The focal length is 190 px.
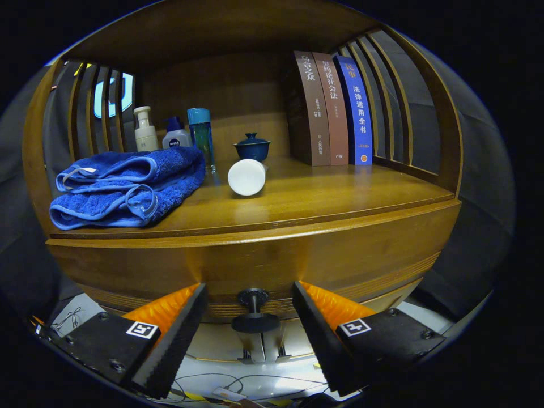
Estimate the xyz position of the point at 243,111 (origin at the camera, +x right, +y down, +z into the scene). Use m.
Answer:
(-0.063, -0.260, 0.400)

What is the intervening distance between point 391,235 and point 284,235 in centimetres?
9.7

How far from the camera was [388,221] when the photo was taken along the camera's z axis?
0.127 metres

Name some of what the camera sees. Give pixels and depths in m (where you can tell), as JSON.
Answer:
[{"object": "dark blue lidded cup", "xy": [252, 147], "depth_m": 0.326}, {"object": "folded blue towel", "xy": [128, 187]}]

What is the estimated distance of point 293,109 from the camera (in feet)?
1.134

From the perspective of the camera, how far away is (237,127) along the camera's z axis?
415 millimetres

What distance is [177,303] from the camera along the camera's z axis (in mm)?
93

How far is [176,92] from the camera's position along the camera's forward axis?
34.4cm

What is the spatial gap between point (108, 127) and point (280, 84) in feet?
1.359

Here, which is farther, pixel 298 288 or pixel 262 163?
pixel 262 163

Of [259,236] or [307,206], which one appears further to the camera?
[307,206]

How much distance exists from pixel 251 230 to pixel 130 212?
10.7cm

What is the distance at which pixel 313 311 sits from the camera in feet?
0.291

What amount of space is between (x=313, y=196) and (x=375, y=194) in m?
0.067

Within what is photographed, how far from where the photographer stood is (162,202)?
0.139 metres

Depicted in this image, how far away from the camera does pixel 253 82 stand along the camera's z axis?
0.368 metres

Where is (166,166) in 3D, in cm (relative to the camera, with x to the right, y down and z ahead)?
(-10.1, -4.4, 15.6)

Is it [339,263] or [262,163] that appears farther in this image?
[262,163]
